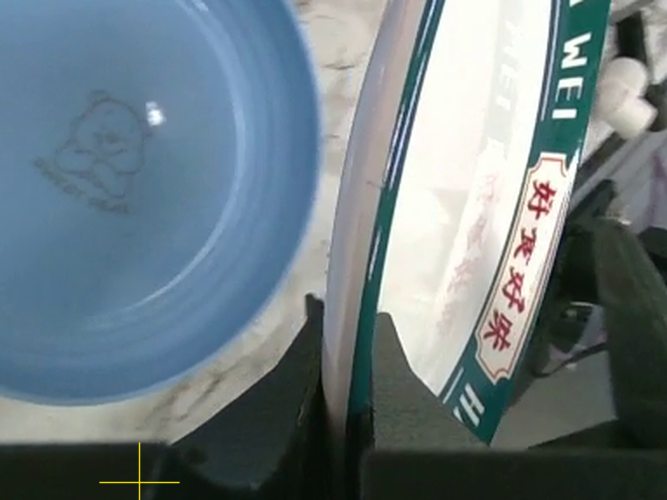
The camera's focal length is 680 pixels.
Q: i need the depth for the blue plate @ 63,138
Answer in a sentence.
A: The distance from the camera to the blue plate @ 63,138 is 264 mm.
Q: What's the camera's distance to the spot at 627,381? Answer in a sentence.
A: The range from the camera to the spot at 627,381 is 212 mm.
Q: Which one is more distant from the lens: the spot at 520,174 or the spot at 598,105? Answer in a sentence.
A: Depth comparison of the spot at 520,174 and the spot at 598,105: the farther is the spot at 598,105.
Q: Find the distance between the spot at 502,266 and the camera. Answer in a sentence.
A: In camera coordinates, the spot at 502,266 has a depth of 238 mm.
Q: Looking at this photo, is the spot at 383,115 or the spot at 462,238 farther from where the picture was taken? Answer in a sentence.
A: Seen from the camera, of the spot at 383,115 and the spot at 462,238 the further one is the spot at 462,238.
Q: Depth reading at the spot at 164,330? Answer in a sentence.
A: From the viewpoint of this photo, the spot at 164,330 is 302 mm away.
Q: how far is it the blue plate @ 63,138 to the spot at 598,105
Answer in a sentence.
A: The vector from the blue plate @ 63,138 to the spot at 598,105 has a length of 464 mm.
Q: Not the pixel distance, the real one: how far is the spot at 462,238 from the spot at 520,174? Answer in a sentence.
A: The direct distance between the spot at 462,238 and the spot at 520,174 works out to 47 mm.
